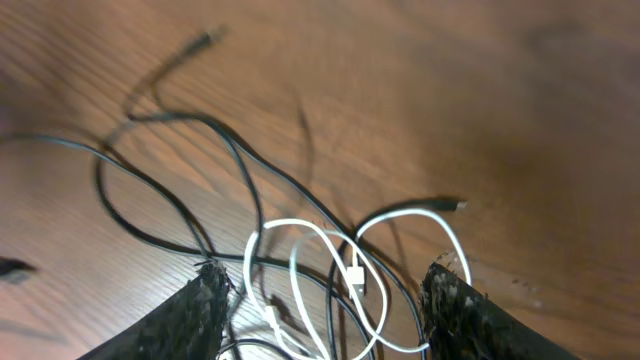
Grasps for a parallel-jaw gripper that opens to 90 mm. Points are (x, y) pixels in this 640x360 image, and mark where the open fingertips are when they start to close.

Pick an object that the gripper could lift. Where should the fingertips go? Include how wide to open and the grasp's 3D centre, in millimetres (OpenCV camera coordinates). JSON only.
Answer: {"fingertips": [[339, 261], [368, 228]], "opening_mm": 38, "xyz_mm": [31, 57, 279]}

